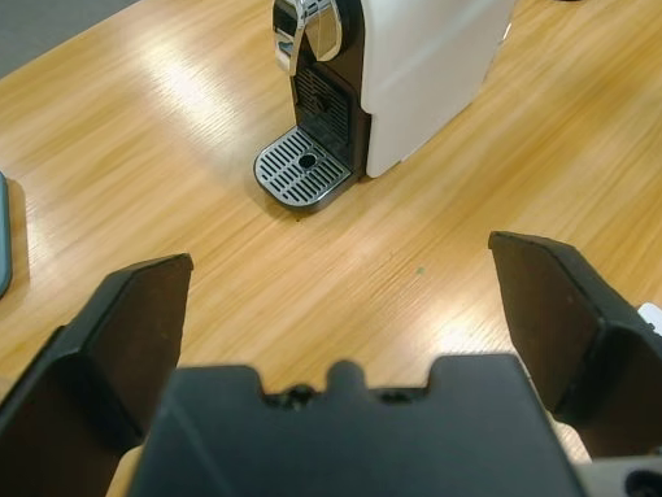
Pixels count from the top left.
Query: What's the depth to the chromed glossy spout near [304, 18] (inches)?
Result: Roughly 10.3 inches.
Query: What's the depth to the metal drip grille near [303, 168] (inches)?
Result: Roughly 15.7 inches.
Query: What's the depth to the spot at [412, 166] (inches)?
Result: Roughly 16.9 inches.
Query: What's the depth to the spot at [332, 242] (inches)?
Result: Roughly 15.3 inches.
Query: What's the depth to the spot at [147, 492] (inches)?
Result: Roughly 1.7 inches.
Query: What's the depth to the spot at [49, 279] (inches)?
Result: Roughly 14.7 inches.
